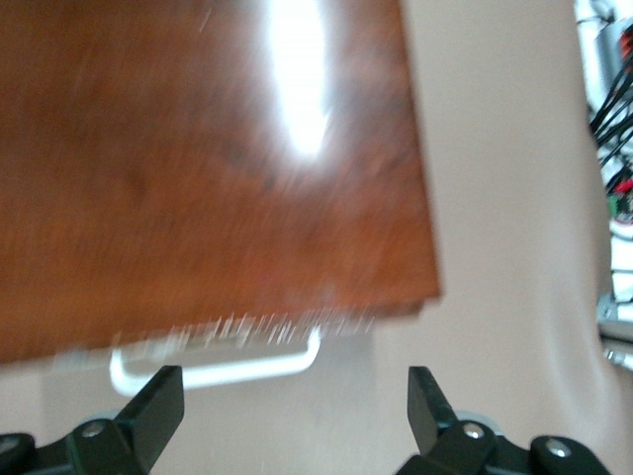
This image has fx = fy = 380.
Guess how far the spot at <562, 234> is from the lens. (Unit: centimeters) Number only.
52.6
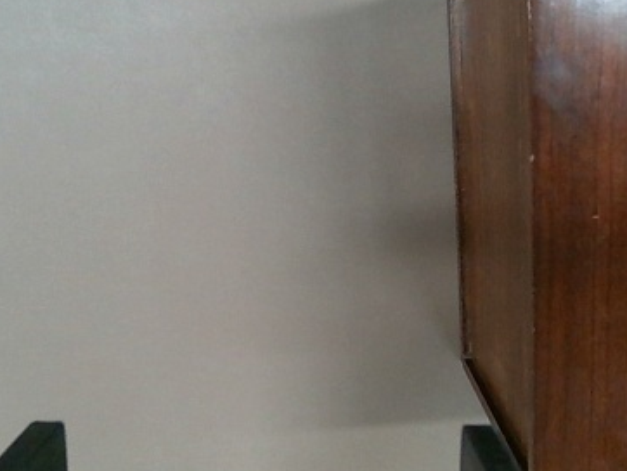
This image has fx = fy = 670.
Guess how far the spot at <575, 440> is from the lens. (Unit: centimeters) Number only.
43.3
